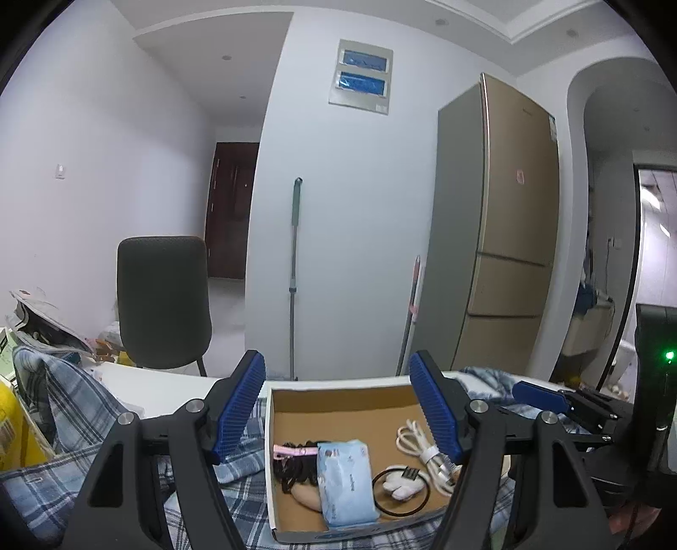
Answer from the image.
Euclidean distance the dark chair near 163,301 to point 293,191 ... 796 mm
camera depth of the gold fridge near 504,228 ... 876 mm
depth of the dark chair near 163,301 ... 781 mm
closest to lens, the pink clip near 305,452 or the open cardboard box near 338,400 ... The pink clip
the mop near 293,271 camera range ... 1292 mm
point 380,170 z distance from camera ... 1254 mm
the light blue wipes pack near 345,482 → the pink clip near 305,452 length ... 52 mm
